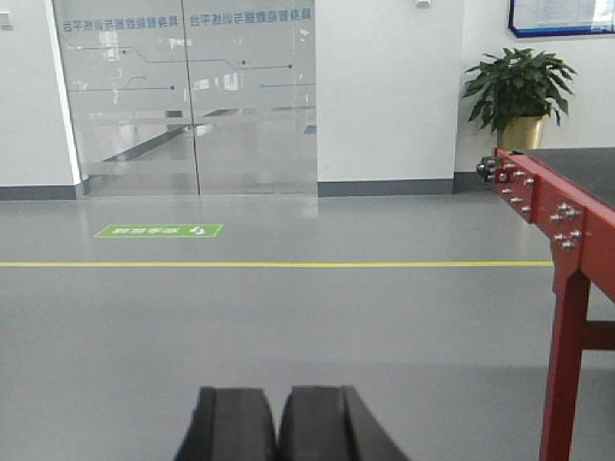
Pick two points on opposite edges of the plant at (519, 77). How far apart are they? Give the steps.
Physical size ≈ 42.6 cm
Opposite edges: (519, 49), (519, 116)
Size in pixels = 116 − 49 = 67 px
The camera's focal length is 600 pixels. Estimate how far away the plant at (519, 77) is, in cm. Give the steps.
Depth = focal length × physical size / size in pixels = 600 × 42.6 / 67 = 381.5 cm
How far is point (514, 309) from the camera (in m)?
2.297
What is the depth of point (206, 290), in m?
2.619
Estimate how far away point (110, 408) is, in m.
1.791
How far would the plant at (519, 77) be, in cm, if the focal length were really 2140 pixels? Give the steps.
Depth = focal length × physical size / size in pixels = 2140 × 42.6 / 67 = 1360.7 cm
